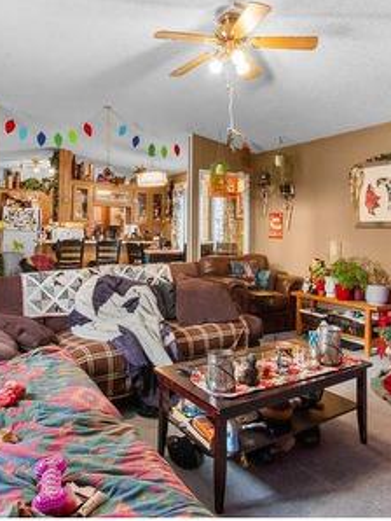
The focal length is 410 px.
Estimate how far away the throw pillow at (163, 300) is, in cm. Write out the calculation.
Endpoints: (158, 280), (174, 319)
True size ≈ 36.3 cm
Apparent size = √((174 - 158)² + (319 - 280)²) = 42 px
Depth = focal length × true size / apparent size = 410 × 36.3 / 42 = 354.4 cm
